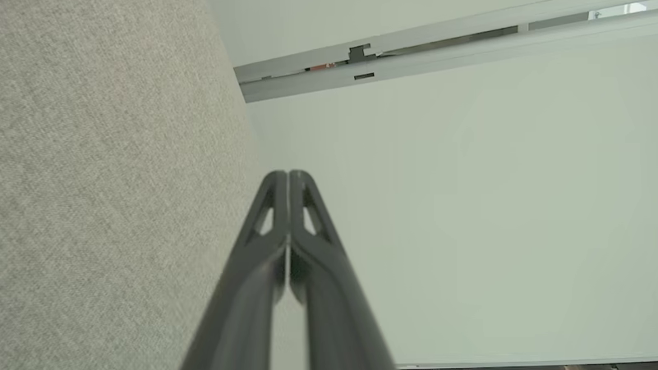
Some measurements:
(1) Which has the larger depth value, point (167, 228) or point (623, 289)?
Solution: I think point (623, 289).
(2) the depth at point (467, 164)?
Solution: 80.5cm.
(3) How far does point (149, 203) lie from the point of view of this shot?
Solution: About 21.8cm.
(4) In this photo, does point (354, 183) lie less than 170cm from the point the shot was taken from? (yes/no)
Solution: yes
(5) Where along the depth axis is point (271, 116), counting from the camera?
Solution: Around 74.6cm.
(6) the depth at point (363, 121)?
Solution: 75.0cm.
